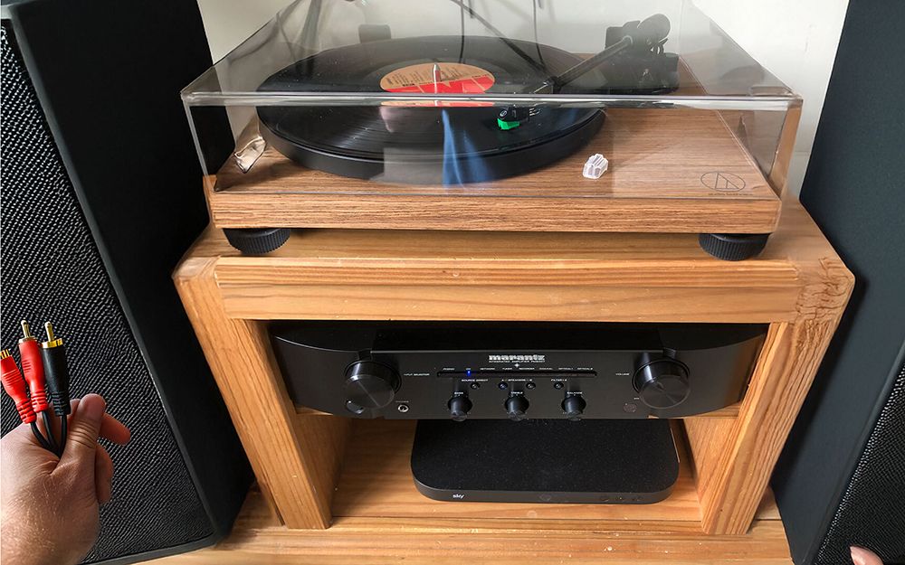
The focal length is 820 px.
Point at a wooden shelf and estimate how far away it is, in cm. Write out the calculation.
Position in the image: (523, 286)
Endpoints: (224, 394), (813, 376)
Apparent size = √((813 − 224)² + (394 − 376)²) = 589 px
Real size ≈ 51.9 cm
Distance from the camera = focal length × real size / apparent size = 820 × 51.9 / 589 = 72.3 cm
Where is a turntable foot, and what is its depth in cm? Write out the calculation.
Position in the image: (733, 245)
Endpoints: (698, 242), (765, 245)
Apparent size = √((765 − 698)² + (245 − 242)²) = 67 px
Real size ≈ 5.3 cm
Distance from the camera = focal length × real size / apparent size = 820 × 5.3 / 67 = 64.9 cm
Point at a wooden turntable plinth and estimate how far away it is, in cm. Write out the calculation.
Position in the image: (536, 199)
Endpoints: (210, 208), (780, 176)
Apparent size = √((780 − 210)² + (208 − 176)²) = 571 px
Real size ≈ 46.2 cm
Distance from the camera = focal length × real size / apparent size = 820 × 46.2 / 571 = 66.3 cm
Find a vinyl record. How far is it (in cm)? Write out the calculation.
Position in the image: (426, 126)
Endpoints: (258, 115), (597, 109)
Apparent size = √((597 − 258)² + (115 − 109)²) = 339 px
Real size ≈ 28.1 cm
Distance from the camera = focal length × real size / apparent size = 820 × 28.1 / 339 = 68.0 cm
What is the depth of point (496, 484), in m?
0.914
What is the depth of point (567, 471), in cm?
92.2
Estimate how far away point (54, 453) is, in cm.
60.1
